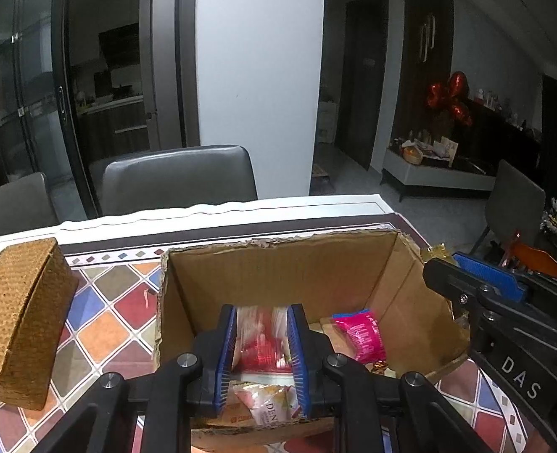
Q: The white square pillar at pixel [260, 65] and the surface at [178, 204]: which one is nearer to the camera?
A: That would be the surface at [178, 204].
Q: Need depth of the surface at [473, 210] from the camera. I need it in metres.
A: I'd say 2.334 m.
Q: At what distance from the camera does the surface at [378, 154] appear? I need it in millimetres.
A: Roughly 2510 mm from the viewpoint.
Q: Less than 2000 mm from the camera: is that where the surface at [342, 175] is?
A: nope
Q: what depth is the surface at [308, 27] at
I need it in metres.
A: Close to 0.968 m.
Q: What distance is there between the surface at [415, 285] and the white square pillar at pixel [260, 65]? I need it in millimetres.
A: Close to 1169 mm.
